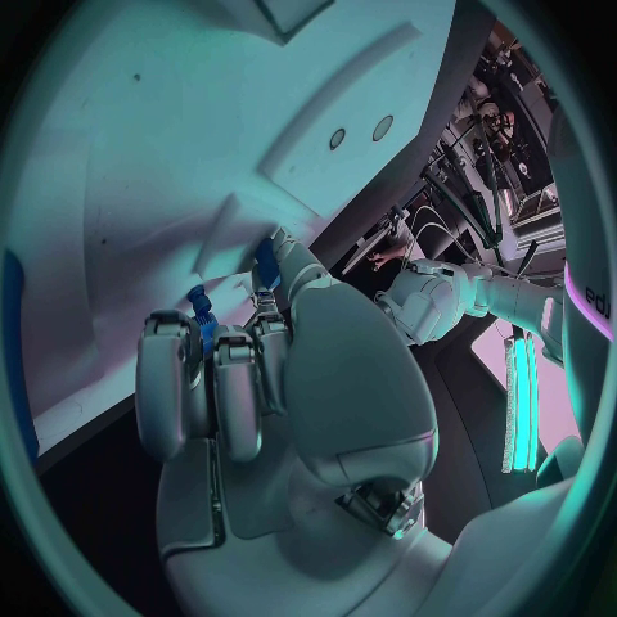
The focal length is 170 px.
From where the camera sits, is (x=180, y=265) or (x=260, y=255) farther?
(x=260, y=255)

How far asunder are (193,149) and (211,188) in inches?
0.79

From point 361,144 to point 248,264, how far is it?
0.379 feet

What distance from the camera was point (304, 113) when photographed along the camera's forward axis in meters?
0.064

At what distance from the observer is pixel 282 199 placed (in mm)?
111

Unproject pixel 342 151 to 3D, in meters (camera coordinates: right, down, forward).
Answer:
(0.026, -0.084, 0.096)

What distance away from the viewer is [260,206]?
3.78 inches

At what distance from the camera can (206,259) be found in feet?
0.311

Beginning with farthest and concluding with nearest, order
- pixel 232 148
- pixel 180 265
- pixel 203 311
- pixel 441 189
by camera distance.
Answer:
pixel 441 189 → pixel 203 311 → pixel 180 265 → pixel 232 148

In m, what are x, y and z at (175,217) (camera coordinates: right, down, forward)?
(-0.059, -0.033, 0.062)

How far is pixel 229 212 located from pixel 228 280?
0.243ft

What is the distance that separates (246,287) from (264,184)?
101 mm

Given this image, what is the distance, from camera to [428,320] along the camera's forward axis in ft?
0.536

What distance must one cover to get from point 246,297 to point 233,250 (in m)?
0.116

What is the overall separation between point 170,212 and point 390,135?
0.173 meters

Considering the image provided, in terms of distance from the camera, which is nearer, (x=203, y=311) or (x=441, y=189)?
(x=203, y=311)

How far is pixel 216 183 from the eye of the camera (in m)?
0.067

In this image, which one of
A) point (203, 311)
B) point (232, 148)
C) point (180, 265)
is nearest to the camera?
point (232, 148)

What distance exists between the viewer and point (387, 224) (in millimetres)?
1351

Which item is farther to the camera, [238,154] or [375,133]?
[375,133]

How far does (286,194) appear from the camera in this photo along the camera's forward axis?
110 mm

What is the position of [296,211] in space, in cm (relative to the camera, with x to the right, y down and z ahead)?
(-0.6, -6.4, 13.4)

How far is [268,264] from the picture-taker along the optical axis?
0.120 meters
